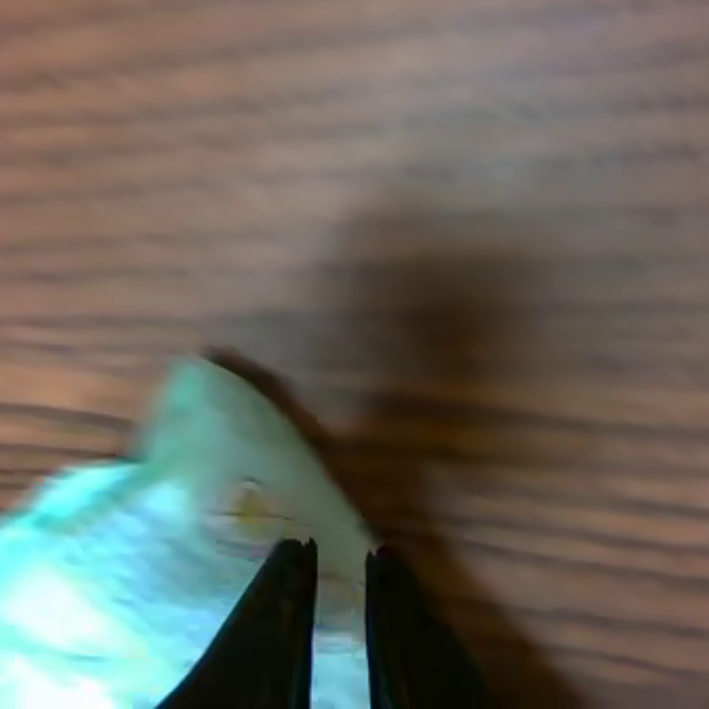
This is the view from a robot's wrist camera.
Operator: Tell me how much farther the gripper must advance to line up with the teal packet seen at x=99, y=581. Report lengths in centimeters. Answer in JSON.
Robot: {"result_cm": 1.9}
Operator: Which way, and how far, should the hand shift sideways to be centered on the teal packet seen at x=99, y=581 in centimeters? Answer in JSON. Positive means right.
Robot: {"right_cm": -4.3}
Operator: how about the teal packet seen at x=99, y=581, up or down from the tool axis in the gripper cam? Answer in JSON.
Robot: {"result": "down"}
